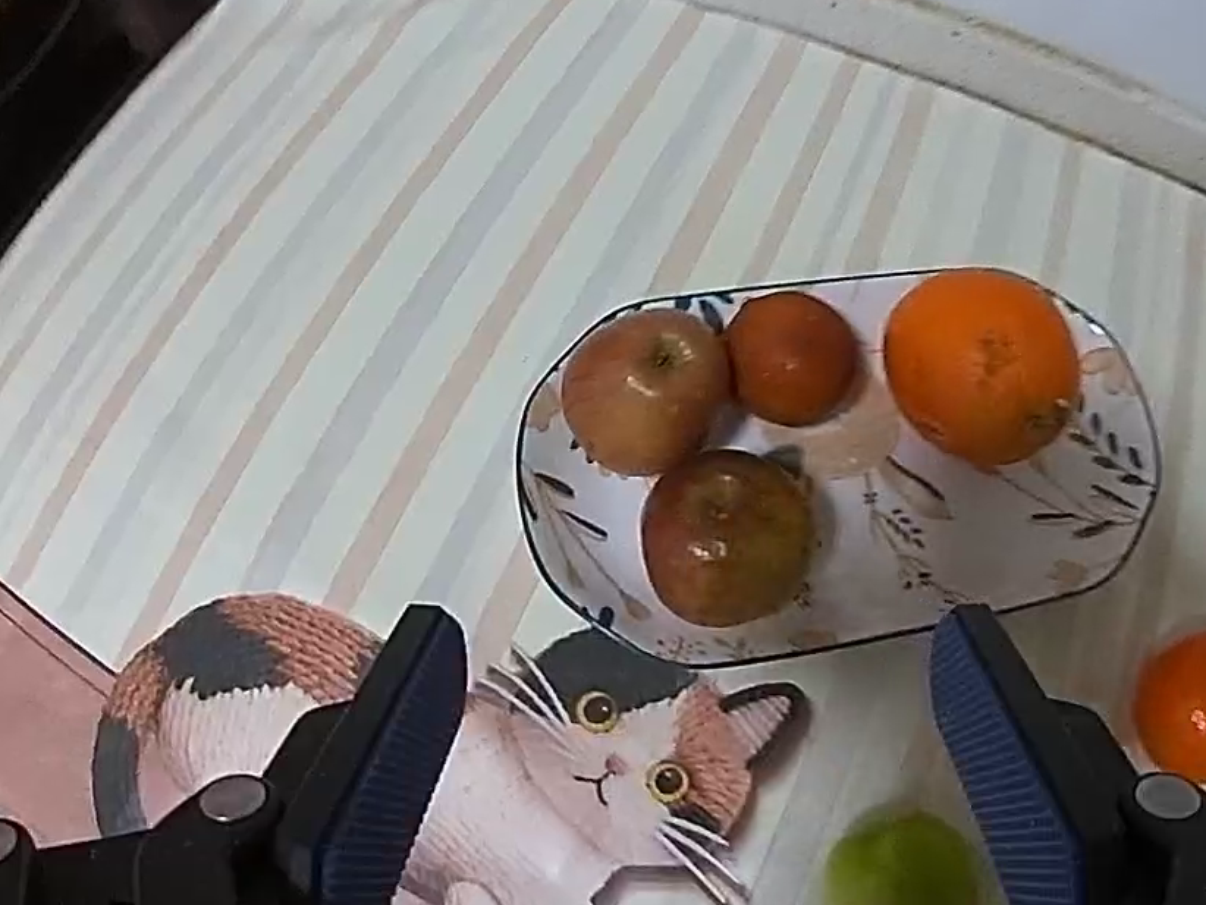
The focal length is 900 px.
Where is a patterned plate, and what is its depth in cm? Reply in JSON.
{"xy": [919, 534], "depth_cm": 36.5}
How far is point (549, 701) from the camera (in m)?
0.334
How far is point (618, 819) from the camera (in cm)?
31.3
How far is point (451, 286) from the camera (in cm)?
41.7
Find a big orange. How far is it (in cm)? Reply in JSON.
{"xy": [976, 348], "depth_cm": 32.4}
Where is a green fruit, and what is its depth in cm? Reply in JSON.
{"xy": [903, 877], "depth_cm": 26.6}
